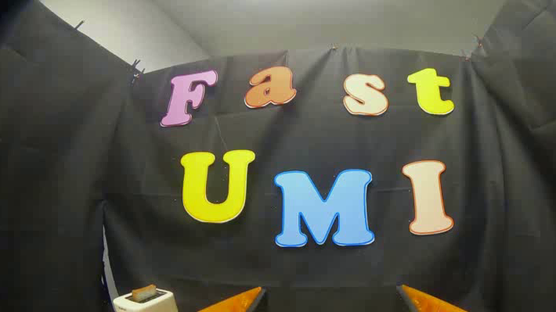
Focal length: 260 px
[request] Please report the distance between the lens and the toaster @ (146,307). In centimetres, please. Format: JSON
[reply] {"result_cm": 52.5}
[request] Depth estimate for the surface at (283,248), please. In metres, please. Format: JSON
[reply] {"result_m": 0.808}
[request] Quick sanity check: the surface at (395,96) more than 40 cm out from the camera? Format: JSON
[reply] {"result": true}
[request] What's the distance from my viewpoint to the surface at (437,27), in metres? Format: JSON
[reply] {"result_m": 1.720}
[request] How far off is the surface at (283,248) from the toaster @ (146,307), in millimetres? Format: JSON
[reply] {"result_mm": 509}
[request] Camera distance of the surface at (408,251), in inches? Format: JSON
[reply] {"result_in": 28.0}
